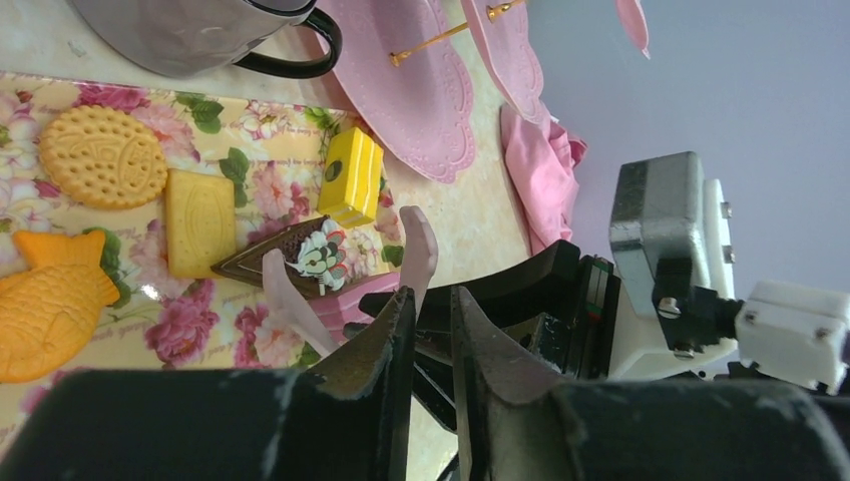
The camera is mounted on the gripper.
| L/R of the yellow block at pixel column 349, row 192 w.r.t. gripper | left |
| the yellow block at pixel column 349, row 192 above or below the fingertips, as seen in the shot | above |
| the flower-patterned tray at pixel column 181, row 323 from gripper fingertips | 5.5 in |
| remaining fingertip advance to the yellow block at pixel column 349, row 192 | 5.2 in |
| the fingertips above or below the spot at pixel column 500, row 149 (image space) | below |
